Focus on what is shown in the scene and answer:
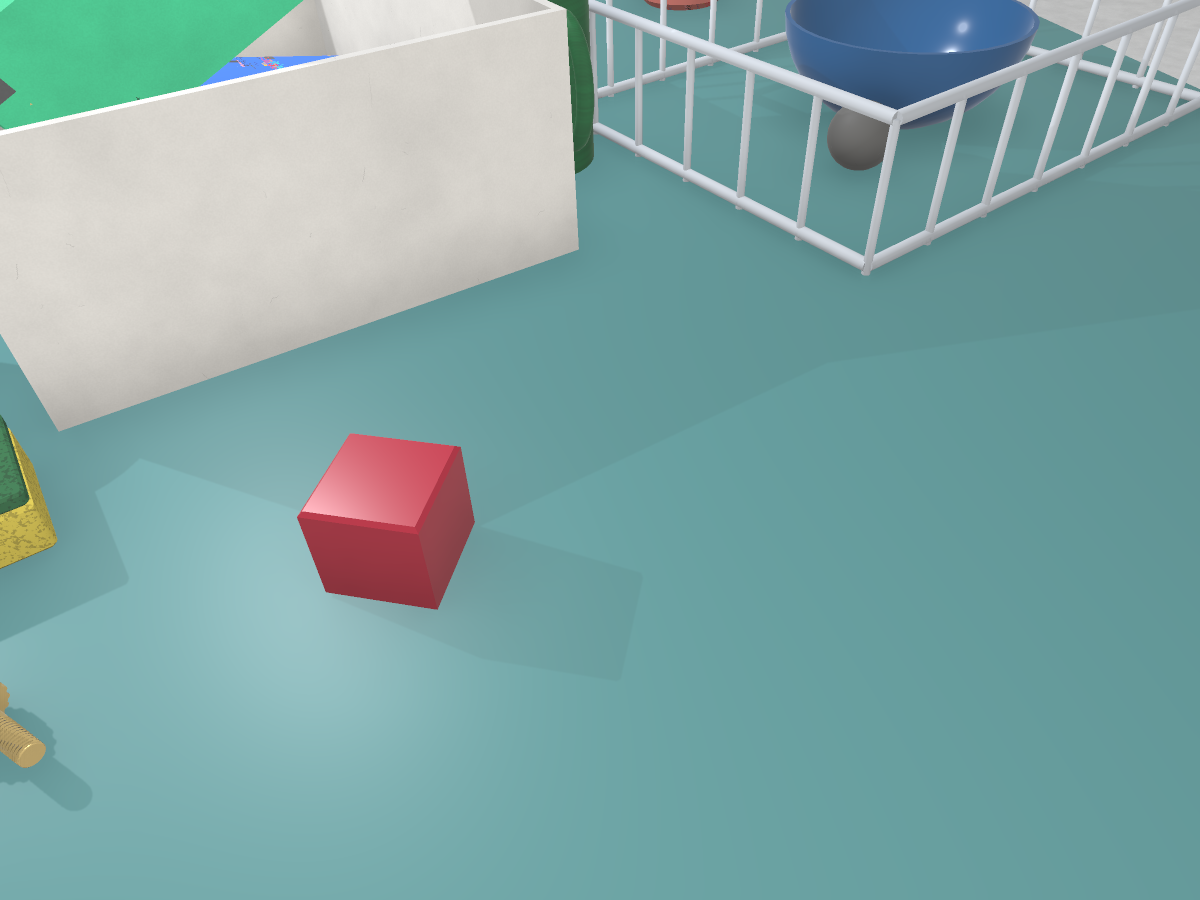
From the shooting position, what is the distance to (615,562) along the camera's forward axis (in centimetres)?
30.6

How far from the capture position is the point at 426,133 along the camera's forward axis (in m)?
0.39

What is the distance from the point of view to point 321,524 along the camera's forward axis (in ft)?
0.90

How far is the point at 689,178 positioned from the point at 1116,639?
346mm

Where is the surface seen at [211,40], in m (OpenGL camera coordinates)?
(-0.171, 0.180, -0.383)

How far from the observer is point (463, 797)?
0.24 m

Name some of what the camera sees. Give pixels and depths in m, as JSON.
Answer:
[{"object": "cube", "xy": [389, 520], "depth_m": 0.269}, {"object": "bolt", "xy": [17, 737], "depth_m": 0.248}]

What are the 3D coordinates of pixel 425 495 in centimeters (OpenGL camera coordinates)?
(-5.5, -1.4, -27.7)

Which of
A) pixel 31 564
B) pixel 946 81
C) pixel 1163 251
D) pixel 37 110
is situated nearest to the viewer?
pixel 31 564

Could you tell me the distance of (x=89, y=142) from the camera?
1.036 ft

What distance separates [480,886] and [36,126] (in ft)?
0.96

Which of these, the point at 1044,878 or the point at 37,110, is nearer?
the point at 1044,878

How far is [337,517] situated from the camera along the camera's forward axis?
10.67 inches

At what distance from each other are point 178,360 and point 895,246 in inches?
13.70

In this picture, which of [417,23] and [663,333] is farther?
[417,23]

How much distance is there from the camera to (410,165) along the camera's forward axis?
1.276ft

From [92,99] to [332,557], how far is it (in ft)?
0.79

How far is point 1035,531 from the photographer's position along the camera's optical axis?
0.31 m
